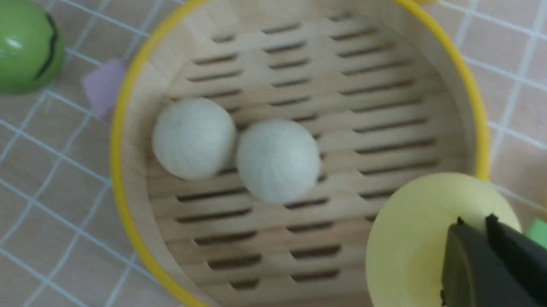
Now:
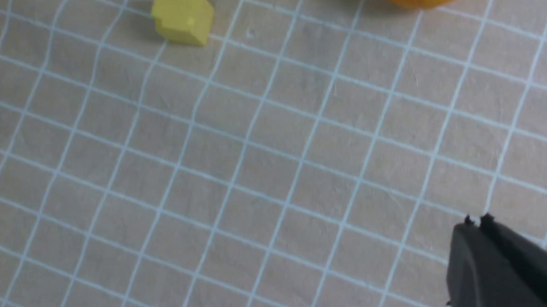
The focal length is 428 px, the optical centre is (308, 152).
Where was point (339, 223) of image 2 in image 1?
out of view
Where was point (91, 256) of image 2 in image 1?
out of view
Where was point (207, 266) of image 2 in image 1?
out of view
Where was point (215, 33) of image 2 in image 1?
out of view
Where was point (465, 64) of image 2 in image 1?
out of view
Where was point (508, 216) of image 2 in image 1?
out of view
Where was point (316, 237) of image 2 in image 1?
out of view
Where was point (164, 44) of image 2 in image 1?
out of view
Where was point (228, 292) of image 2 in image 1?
out of view
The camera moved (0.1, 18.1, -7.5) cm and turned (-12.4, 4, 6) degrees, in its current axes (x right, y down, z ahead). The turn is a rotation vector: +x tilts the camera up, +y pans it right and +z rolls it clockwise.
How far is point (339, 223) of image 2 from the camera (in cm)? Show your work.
Same point in image 1: out of view, so can't triangulate
Estimated depth: about 35.4 cm
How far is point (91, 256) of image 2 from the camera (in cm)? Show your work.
Same point in image 1: out of view, so can't triangulate
Estimated depth: about 37.3 cm
